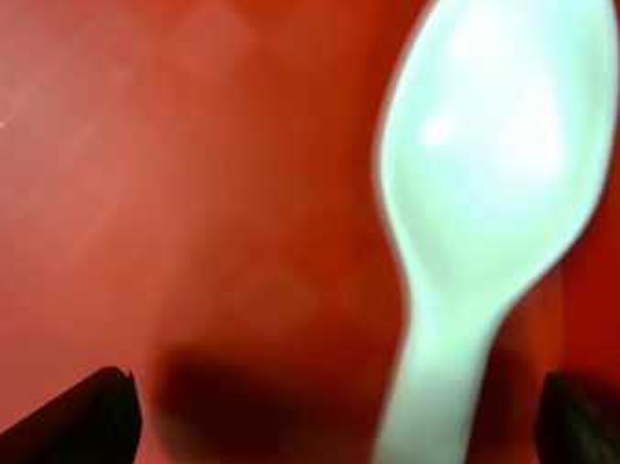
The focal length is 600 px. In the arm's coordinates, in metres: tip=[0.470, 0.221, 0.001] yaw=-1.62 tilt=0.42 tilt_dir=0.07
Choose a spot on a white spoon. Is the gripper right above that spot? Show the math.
White spoon: at (494, 182)
Where the gripper would land: (332, 383)
Error right in the picture ≈ 0.024 m
Error up in the picture ≈ 0.034 m
Picture right, in the arm's axes = (cos(yaw), sin(yaw)) = (cos(-1.62), sin(-1.62)) = (-0.049, -0.999)
Picture up, in the arm's axes = (-sin(yaw), cos(yaw)) = (0.999, -0.049)
Move = error right × picture right + error up × picture up = 0.024 × (-0.049, -0.999) + 0.034 × (0.999, -0.049) = (0.033, -0.026) m
Target = tip + move = (0.470, 0.221) + (0.033, -0.026) = (0.503, 0.195) m
Distance to move = √(0.033² + (-0.026)²) = 0.042 m
Lined up (within 0.02 m)? 0.042 ≥ 0.02, so no
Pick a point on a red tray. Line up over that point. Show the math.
Red tray: at (26, 72)
Where the gripper would land: (332, 383)
Error right in the picture ≈ -0.055 m
Error up in the picture ≈ 0.053 m
Picture right, in the arm's axes = (cos(yaw), sin(yaw)) = (cos(-1.62), sin(-1.62)) = (-0.049, -0.999)
Picture up, in the arm's axes = (-sin(yaw), cos(yaw)) = (0.999, -0.049)
Move = error right × picture right + error up × picture up = -0.055 × (-0.049, -0.999) + 0.053 × (0.999, -0.049) = (0.056, 0.052) m
Target = tip + move = (0.470, 0.221) + (0.056, 0.052) = (0.526, 0.273) m
Distance to move = √(0.056² + 0.052²) = 0.076 m
Lined up before moving (within 0.02 m)? 0.076 ≥ 0.02, so no
